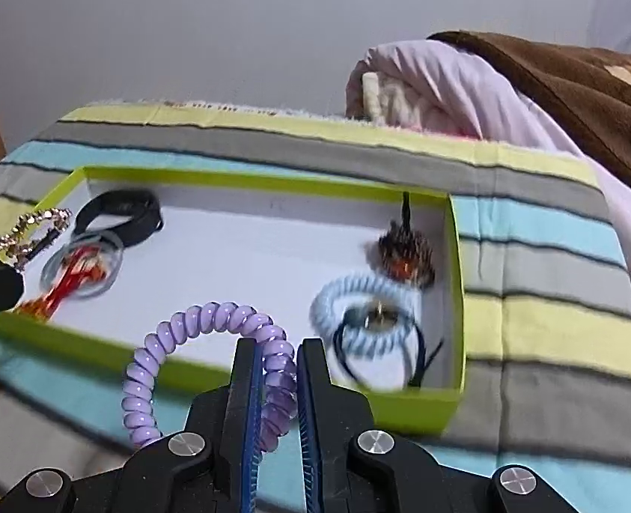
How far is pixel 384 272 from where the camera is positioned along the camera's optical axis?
27.8 centimetres

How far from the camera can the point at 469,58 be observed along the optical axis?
0.589 metres

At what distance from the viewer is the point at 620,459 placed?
0.174m

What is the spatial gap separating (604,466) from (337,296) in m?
0.172

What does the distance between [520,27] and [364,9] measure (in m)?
0.594

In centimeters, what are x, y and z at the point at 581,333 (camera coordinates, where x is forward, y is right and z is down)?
(23.3, 15.5, 4.5)

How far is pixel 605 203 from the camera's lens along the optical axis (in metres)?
0.336

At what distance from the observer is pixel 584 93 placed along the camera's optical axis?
1.701 feet

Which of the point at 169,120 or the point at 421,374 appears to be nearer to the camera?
the point at 421,374

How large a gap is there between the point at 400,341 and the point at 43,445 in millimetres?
189

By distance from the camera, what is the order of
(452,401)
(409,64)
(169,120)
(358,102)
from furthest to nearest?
(358,102)
(409,64)
(169,120)
(452,401)

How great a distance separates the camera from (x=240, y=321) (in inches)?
5.34

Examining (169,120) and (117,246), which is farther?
(169,120)

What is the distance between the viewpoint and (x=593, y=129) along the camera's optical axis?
1.652 feet

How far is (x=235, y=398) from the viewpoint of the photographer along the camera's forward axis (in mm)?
94

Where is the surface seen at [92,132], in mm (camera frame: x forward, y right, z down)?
(442, -239, -133)

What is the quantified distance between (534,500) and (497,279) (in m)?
0.224
